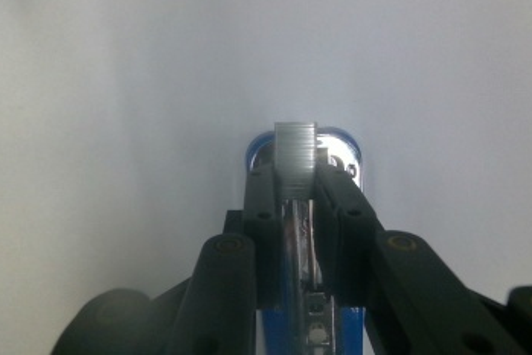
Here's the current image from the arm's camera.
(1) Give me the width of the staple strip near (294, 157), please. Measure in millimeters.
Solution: The staple strip near (294, 157) measures 14 mm across.
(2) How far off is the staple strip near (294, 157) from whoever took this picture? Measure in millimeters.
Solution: Seen from the camera, the staple strip near (294, 157) lies at a depth of 110 mm.
